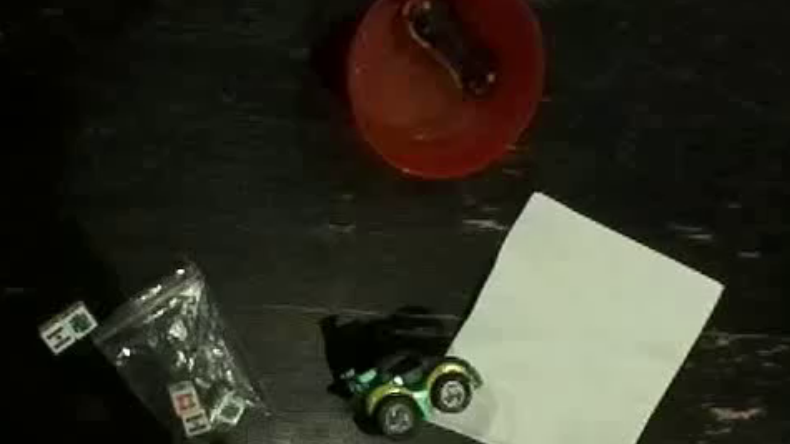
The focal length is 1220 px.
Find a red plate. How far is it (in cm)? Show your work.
Position in the image: (433, 128)
Edges: (348, 70), (543, 70)
Apparent span = 543 - 348 = 195 px
Physical span: about 11.6 cm
Distance = focal length * physical span / apparent span = 1220 * 11.6 / 195 = 72.6 cm
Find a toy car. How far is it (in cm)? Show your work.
Position in the image: (411, 386)
Edges: (359, 413), (469, 365)
Apparent span = sqrt((469 - 359)^2 + (413 - 365)^2) = 120 px
Physical span: about 7.7 cm
Distance = focal length * physical span / apparent span = 1220 * 7.7 / 120 = 78.3 cm
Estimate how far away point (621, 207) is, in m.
0.805
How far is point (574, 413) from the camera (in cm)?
84.9
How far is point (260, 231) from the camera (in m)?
0.767
